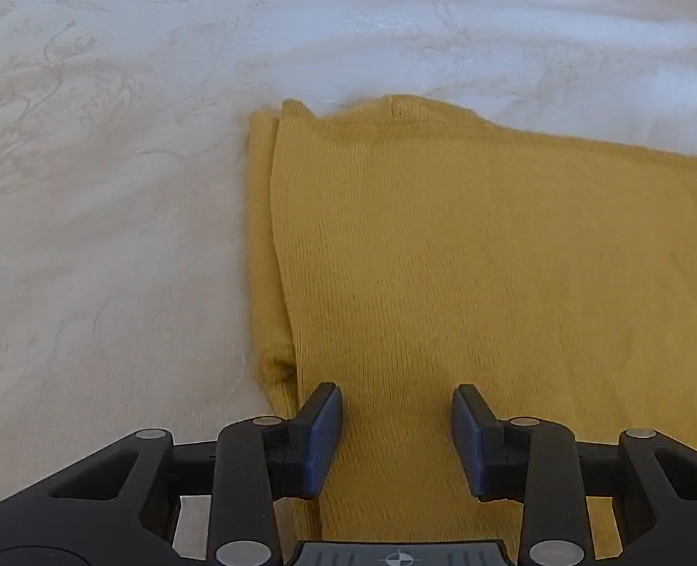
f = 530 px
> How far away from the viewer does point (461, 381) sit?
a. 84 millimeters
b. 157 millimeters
b
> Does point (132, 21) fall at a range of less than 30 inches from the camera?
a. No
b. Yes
b
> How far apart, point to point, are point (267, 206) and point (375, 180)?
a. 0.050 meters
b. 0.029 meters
a
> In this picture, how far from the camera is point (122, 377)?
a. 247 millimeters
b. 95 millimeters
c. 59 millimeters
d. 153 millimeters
d
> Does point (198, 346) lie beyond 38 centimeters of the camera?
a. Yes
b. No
b
